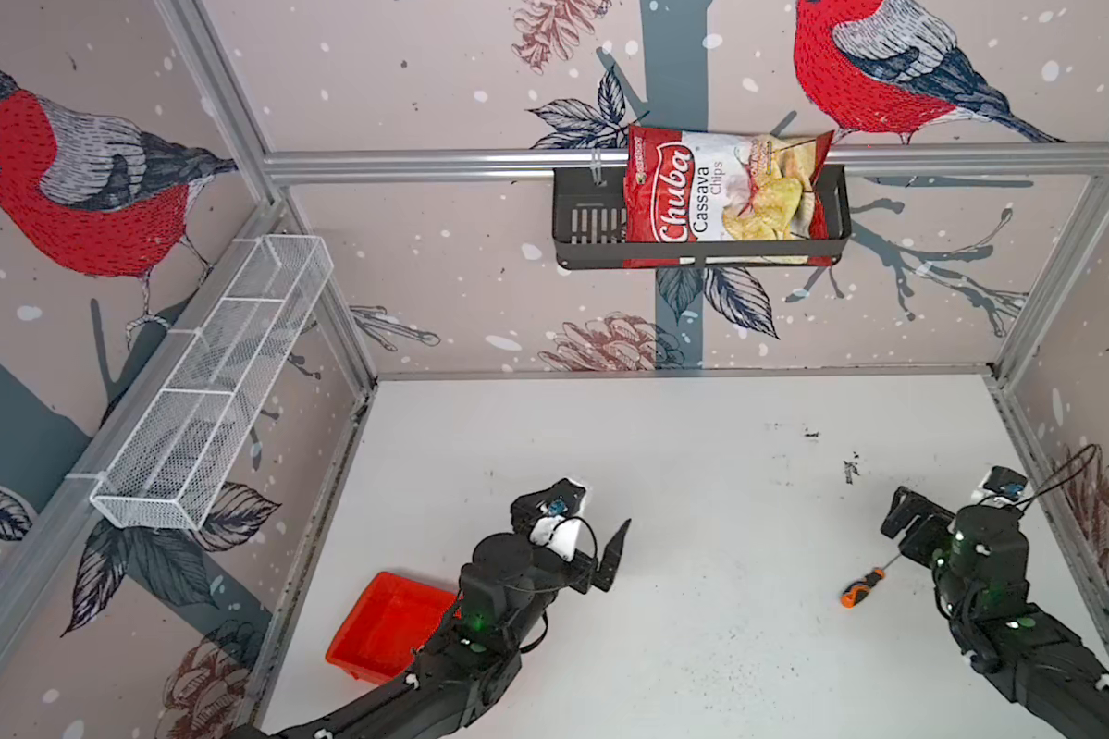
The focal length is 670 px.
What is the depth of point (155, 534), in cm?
76.8
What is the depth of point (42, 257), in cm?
63.7
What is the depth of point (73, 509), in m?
0.62
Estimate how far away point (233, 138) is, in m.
0.90
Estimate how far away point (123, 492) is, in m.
0.67
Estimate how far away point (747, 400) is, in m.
1.22
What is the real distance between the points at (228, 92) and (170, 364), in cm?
37.6
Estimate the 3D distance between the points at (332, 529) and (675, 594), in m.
0.54
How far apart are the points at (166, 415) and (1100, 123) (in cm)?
123.0
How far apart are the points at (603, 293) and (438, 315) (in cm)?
29.0
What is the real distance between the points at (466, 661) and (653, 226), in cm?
58.7
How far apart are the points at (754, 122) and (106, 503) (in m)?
0.88
